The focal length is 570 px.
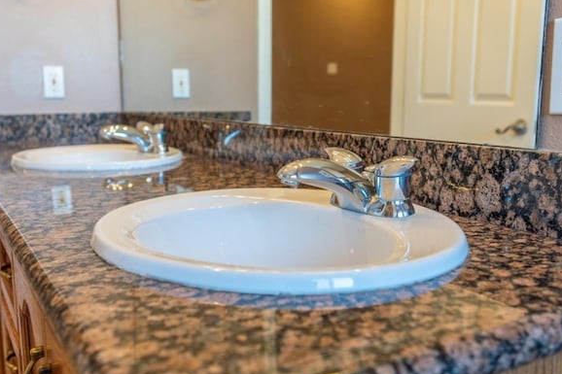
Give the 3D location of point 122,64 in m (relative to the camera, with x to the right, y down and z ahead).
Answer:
(-0.64, -0.49, 2.29)

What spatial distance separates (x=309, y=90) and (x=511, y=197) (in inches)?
30.3

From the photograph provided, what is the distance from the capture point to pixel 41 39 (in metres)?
2.12

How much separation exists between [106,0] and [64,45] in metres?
0.24

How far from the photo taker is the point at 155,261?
0.59 metres

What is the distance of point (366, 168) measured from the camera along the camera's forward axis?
87cm

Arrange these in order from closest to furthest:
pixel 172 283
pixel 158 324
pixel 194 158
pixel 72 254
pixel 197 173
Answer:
1. pixel 158 324
2. pixel 172 283
3. pixel 72 254
4. pixel 197 173
5. pixel 194 158

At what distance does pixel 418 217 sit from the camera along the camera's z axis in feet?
2.65

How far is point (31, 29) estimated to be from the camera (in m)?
2.09

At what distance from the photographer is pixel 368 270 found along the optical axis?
1.81 ft

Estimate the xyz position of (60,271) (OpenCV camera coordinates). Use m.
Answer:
(-0.24, 0.09, 0.62)

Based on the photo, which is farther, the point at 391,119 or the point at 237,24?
the point at 237,24

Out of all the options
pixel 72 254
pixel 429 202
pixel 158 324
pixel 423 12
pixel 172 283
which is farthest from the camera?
pixel 423 12

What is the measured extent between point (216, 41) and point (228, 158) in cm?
70

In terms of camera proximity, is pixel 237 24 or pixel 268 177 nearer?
pixel 268 177

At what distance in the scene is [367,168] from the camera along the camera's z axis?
2.83 feet

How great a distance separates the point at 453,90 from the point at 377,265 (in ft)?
2.02

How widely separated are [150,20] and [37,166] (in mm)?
992

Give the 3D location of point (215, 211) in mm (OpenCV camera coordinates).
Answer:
(-110, 41, 954)

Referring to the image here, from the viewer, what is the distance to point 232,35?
205 cm

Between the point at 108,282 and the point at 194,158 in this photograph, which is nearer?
the point at 108,282

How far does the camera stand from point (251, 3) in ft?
6.18

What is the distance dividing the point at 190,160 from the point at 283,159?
1.43ft
